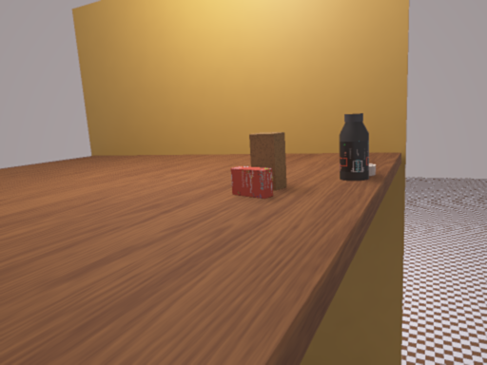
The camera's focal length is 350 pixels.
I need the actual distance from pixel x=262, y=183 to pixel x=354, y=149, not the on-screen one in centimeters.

18cm.

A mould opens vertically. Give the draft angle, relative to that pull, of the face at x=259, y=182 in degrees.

0°.

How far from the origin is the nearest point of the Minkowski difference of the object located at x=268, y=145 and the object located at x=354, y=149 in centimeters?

10cm.

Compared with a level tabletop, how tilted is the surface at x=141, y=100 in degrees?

90°.

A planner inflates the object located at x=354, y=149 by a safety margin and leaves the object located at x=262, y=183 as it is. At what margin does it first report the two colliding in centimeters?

15cm.

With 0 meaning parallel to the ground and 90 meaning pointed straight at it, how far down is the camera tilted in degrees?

10°.

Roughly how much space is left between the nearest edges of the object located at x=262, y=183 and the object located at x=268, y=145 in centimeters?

3cm.

